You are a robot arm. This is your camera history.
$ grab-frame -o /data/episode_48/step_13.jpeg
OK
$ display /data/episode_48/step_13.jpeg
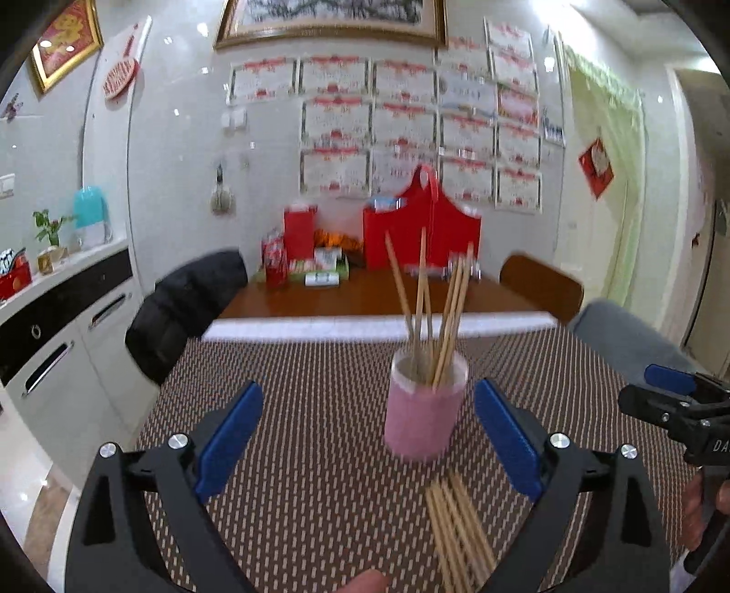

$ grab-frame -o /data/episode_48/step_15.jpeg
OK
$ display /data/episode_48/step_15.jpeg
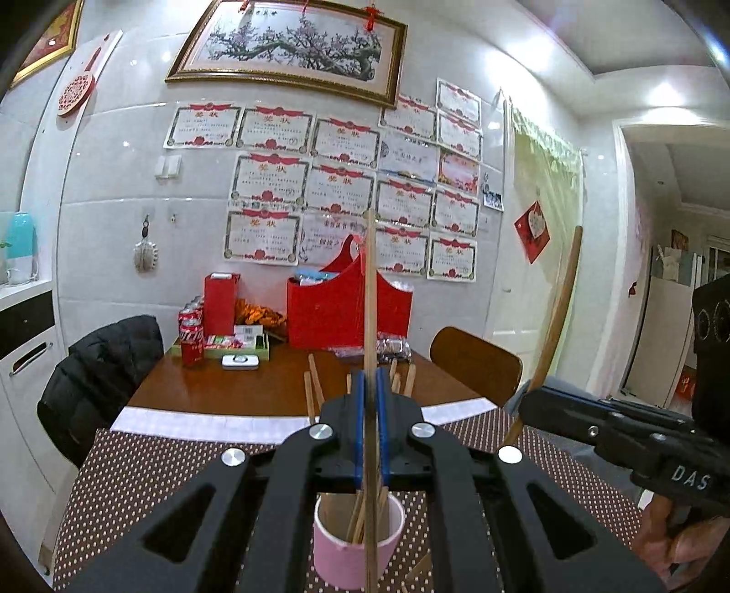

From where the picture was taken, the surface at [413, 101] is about 99.8 cm away.
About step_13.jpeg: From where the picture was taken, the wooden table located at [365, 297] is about 72.6 cm away.
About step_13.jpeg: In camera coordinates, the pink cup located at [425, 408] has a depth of 25.4 cm.
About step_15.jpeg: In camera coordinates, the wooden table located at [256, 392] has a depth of 56.4 cm.
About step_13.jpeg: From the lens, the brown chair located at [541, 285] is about 86.7 cm away.
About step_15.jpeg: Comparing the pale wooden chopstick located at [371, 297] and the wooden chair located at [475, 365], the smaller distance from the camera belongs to the pale wooden chopstick.
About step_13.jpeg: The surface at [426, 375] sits 30.5 cm from the camera.
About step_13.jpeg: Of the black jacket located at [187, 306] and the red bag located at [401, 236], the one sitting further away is the red bag.
